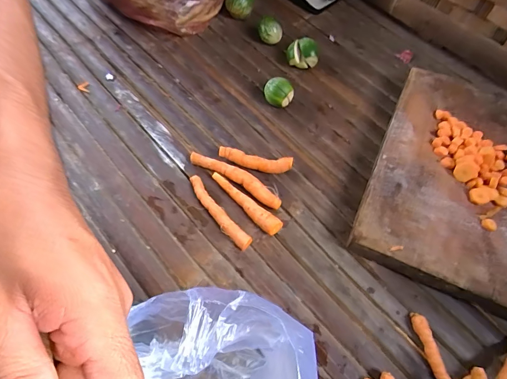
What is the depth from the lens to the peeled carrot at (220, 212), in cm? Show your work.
Opposite edges: (189, 178), (248, 247)
Actual size across the view: about 10.3 cm
Size in the image = sqrt((248 - 189)^2 + (247 - 178)^2) = 91 px
Focal length: about 350 px
Depth = focal length * actual size / size in the image = 350 * 10.3 / 91 = 39.6 cm
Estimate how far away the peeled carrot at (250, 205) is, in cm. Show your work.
Opposite edges: (211, 176), (281, 229)
Actual size across the view: about 10.0 cm
Size in the image = sqrt((281 - 211)^2 + (229 - 176)^2) = 88 px
Depth = focal length * actual size / size in the image = 350 * 10.0 / 88 = 39.8 cm
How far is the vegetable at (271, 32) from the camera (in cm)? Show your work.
Opposite edges: (269, 16), (269, 45)
Actual size across the view: about 4.4 cm
Size in the image = 45 - 16 = 29 px
Depth = focal length * actual size / size in the image = 350 * 4.4 / 29 = 53.1 cm
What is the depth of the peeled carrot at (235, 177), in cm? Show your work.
Opposite edges: (191, 152), (281, 204)
Actual size across the view: about 12.6 cm
Size in the image = sqrt((281 - 191)^2 + (204 - 152)^2) = 104 px
Depth = focal length * actual size / size in the image = 350 * 12.6 / 104 = 42.4 cm
